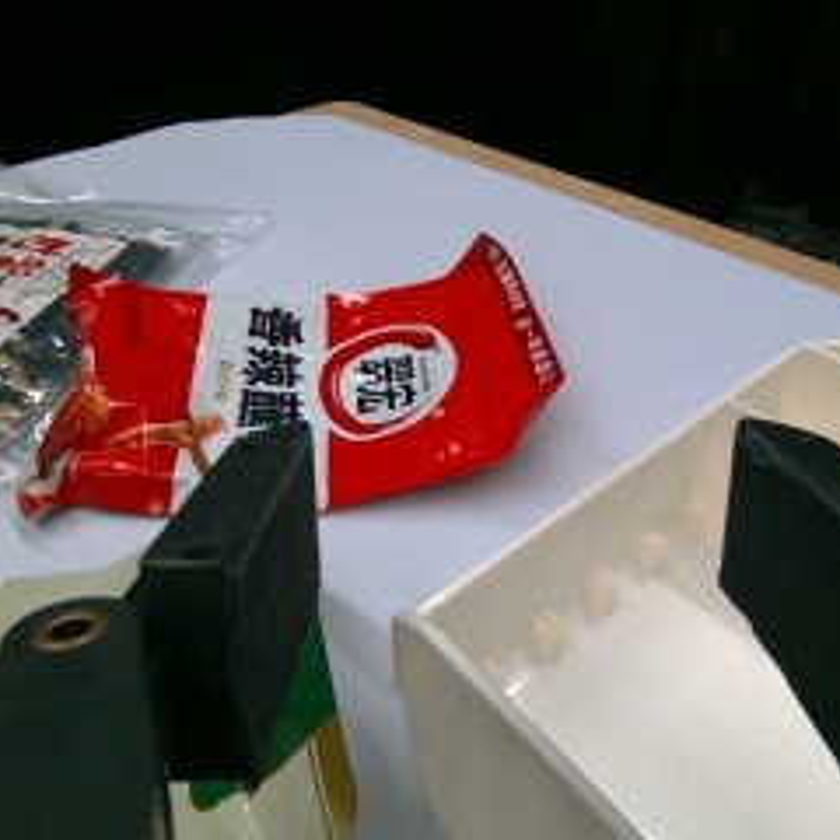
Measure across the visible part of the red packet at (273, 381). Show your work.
Real size ≈ 19.4 cm
Endpoints: (67, 397), (559, 359)
Apparent size = √((559 - 67)² + (397 - 359)²) = 493 px
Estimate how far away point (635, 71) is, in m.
1.514
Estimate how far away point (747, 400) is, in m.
0.266
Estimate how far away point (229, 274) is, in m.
0.429
